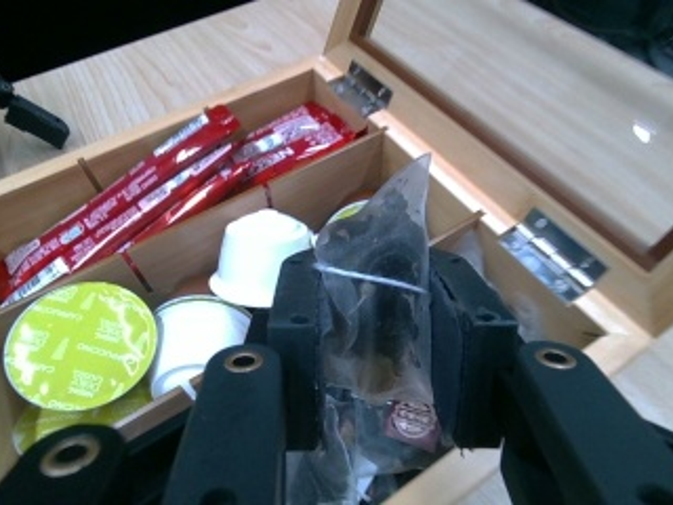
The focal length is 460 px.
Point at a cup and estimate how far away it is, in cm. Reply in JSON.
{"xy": [266, 236], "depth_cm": 19.6}
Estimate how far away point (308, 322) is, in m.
0.077
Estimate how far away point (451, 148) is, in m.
0.217
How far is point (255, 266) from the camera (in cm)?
19.5
